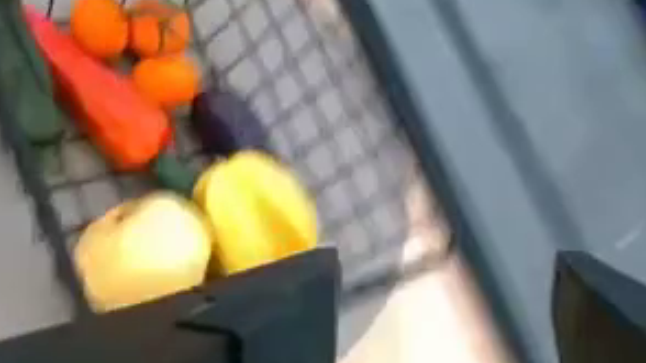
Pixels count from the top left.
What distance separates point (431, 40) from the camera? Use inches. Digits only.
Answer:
73.8
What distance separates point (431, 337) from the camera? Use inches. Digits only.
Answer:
20.6
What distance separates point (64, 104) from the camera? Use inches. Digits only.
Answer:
17.5
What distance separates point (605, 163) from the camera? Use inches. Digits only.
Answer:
81.1
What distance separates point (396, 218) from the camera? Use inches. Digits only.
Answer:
21.7
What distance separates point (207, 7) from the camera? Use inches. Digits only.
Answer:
21.5
